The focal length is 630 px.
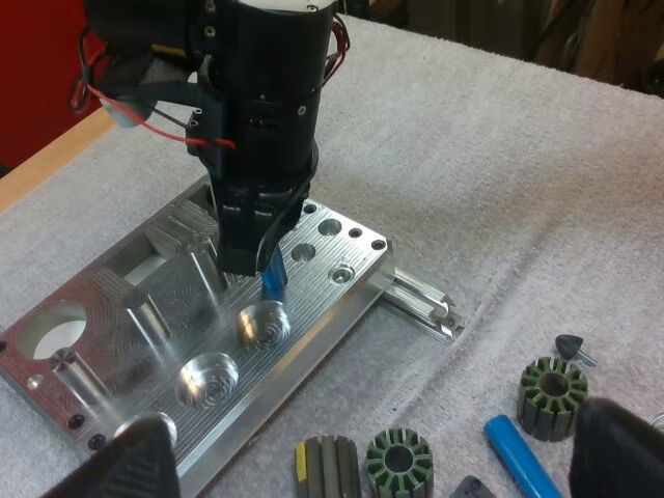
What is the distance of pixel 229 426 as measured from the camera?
14.73 inches

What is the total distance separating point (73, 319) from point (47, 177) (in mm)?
236

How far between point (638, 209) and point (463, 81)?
0.23 metres

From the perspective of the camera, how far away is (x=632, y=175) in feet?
1.76

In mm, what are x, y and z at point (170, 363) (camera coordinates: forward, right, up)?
(404, -111, -66)

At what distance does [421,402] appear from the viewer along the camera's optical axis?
42.3cm

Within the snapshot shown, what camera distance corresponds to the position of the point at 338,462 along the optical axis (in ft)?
1.22

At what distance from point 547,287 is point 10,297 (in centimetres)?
42.8

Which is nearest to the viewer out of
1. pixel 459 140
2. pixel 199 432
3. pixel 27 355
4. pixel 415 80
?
pixel 199 432

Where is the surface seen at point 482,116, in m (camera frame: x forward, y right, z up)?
(0.611, 0.133, 0.138)

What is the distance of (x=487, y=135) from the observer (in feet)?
1.95

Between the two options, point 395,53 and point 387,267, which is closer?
point 387,267

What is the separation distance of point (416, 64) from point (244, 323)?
1.281 ft

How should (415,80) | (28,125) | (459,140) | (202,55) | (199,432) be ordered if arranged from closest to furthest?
1. (202,55)
2. (199,432)
3. (459,140)
4. (415,80)
5. (28,125)

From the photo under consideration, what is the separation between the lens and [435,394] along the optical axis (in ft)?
1.40

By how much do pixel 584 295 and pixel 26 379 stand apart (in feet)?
1.27

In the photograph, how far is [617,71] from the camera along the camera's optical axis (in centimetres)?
109.4

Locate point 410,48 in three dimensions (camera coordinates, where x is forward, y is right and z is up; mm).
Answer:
(700, 72, 234)

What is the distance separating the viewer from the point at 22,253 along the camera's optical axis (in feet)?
1.82

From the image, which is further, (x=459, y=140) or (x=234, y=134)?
(x=459, y=140)

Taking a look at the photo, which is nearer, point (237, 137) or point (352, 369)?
point (237, 137)

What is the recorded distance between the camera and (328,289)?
424 mm

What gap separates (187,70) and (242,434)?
21.5 cm
